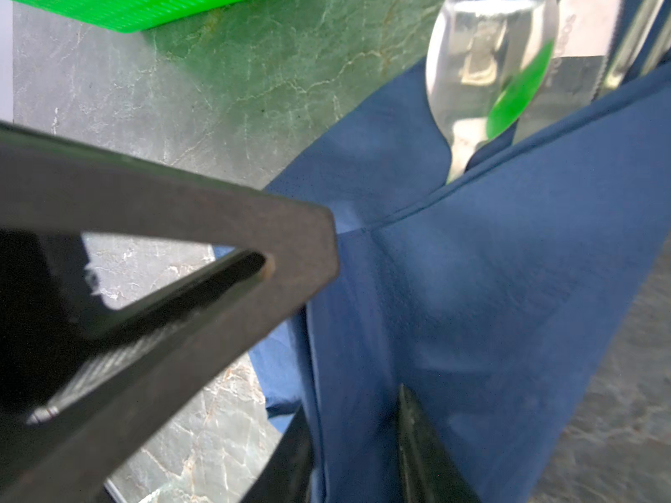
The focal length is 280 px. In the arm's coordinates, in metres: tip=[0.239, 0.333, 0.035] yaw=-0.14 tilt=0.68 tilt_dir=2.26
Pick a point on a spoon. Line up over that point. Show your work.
Spoon: at (468, 110)
Where the gripper would land: (356, 403)
Offset right in the image ~ 0.032 m
Offset up in the image ~ 0.088 m
Image right, in the arm's axes = (cos(yaw), sin(yaw)) = (cos(-0.14), sin(-0.14)) = (0.990, -0.140)
Image up, in the arm's axes = (-sin(yaw), cos(yaw)) = (0.140, 0.990)
Move = offset right * image right + offset up * image up = 0.032 * (0.990, -0.140) + 0.088 * (0.140, 0.990) = (0.044, 0.083) m
Goal = tip + move = (0.239, 0.333) + (0.044, 0.083) = (0.283, 0.416) m
Distance to move = sqrt(0.044**2 + 0.083**2) = 0.094 m
Already lined up (within 0.02 m)? 0.094 >= 0.02, so no
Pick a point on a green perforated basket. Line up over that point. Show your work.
Green perforated basket: at (124, 16)
Where the gripper would land: (356, 403)
Offset right in the image ~ -0.151 m
Offset up in the image ~ 0.171 m
Image right, in the arm's axes = (cos(yaw), sin(yaw)) = (cos(-0.14), sin(-0.14)) = (0.990, -0.140)
Image up, in the arm's axes = (-sin(yaw), cos(yaw)) = (0.140, 0.990)
Move = offset right * image right + offset up * image up = -0.151 * (0.990, -0.140) + 0.171 * (0.140, 0.990) = (-0.126, 0.190) m
Goal = tip + move = (0.239, 0.333) + (-0.126, 0.190) = (0.113, 0.523) m
Distance to move = sqrt((-0.126)**2 + 0.190**2) = 0.228 m
Already lined up (within 0.02 m)? 0.228 >= 0.02, so no
